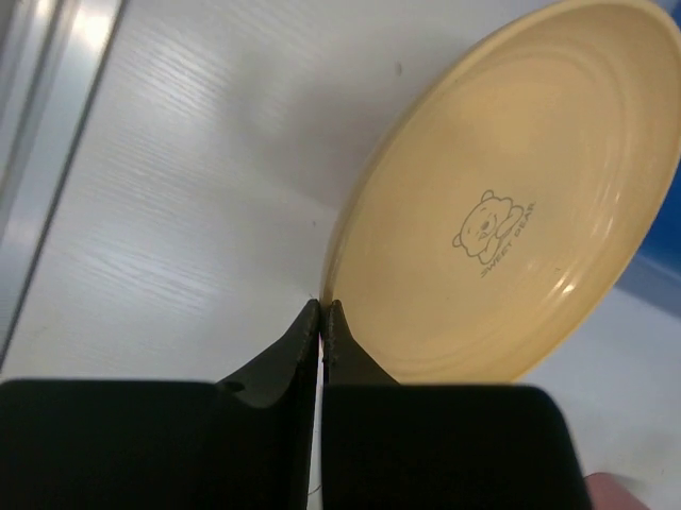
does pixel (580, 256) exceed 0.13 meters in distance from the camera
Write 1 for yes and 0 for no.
1

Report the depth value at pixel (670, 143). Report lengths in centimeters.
The depth is 18.8 centimeters.

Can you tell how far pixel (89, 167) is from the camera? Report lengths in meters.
Around 0.252 meters.

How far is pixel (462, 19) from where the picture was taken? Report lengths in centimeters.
I'd say 26.9 centimeters.

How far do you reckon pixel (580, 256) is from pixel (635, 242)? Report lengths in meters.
Around 0.028 meters, point to point.

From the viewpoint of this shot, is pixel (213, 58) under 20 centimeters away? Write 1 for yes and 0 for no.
0

